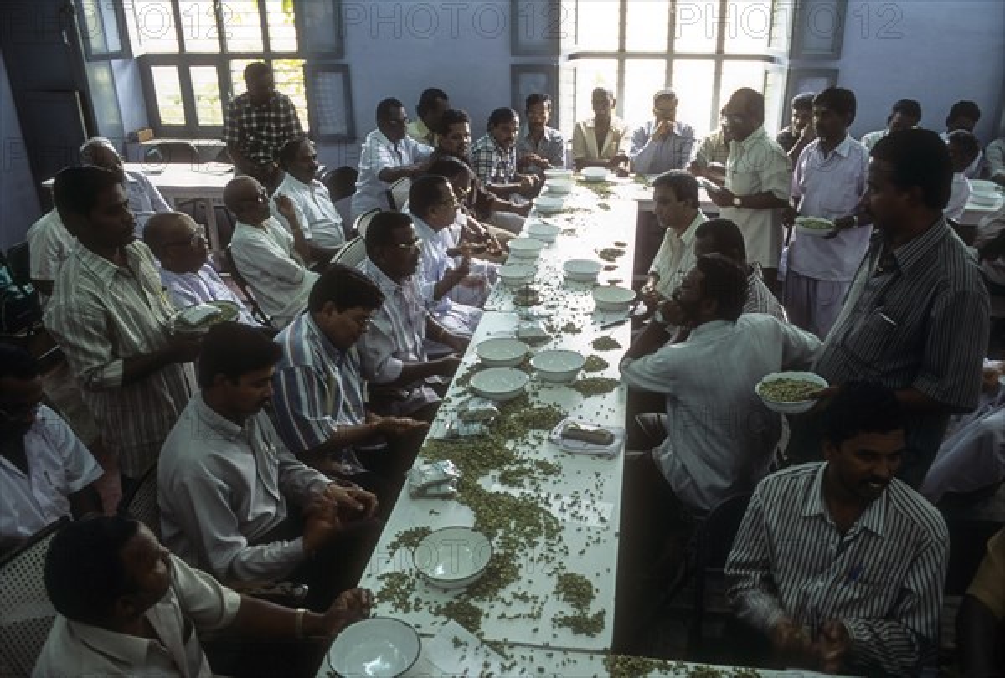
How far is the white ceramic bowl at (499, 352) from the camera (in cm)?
340.8
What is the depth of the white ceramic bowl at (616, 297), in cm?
399.8
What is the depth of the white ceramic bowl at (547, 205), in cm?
572.3
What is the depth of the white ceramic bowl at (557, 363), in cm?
326.2
